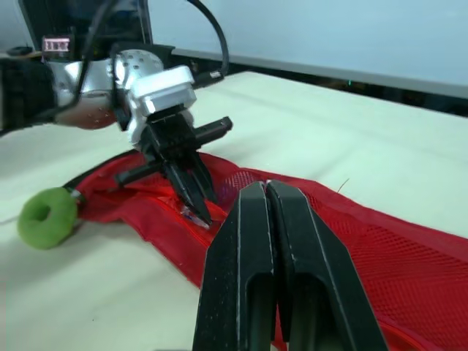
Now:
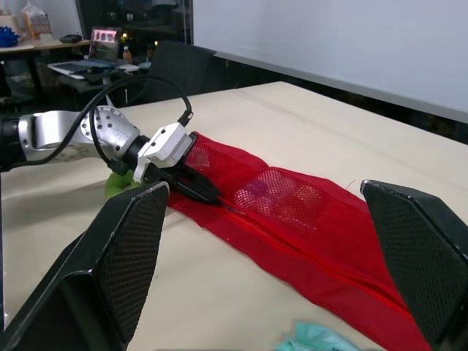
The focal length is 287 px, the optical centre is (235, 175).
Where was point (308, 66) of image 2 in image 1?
[276, 53]
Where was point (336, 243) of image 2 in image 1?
hidden
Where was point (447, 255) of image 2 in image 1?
on the gripper
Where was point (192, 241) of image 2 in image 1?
[141, 268]
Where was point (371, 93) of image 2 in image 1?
[345, 75]
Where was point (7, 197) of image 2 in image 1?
out of view
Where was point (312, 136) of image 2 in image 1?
[287, 122]
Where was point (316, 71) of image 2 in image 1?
[284, 57]
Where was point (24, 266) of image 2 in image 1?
out of view
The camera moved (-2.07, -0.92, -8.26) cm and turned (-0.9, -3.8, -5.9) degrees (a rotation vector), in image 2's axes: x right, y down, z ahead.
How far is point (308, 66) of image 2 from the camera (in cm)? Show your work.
Match in image 1: (276, 53)
Lens distortion: small
Corrected for the turn = (276, 53) rotated by (0.9, 3.8, 5.9) degrees = (309, 52)
Shift in y = 52 - 66 = -14 px
Pixels from centre = 52 - 175 = -123 px
Depth = (focal length * move down - pixels from centre * move ahead) / shift = (287 * (-0.92) - (-123) * (-8.26)) / (-14) = (-264.04 - 1015.98) / (-14) = -1280.02 / (-14) = 91.4 cm
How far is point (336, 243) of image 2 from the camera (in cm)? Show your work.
Match in image 1: hidden, so can't triangulate
Depth ~ 31.3 cm
